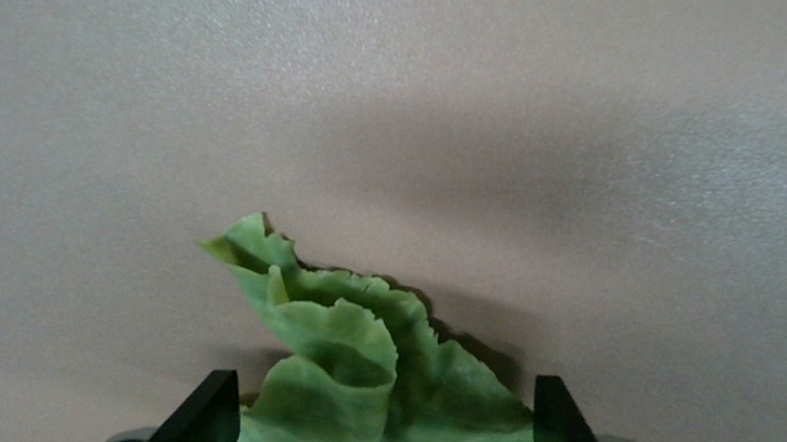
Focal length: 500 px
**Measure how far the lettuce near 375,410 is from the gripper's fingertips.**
0.024 metres from the fingertips.

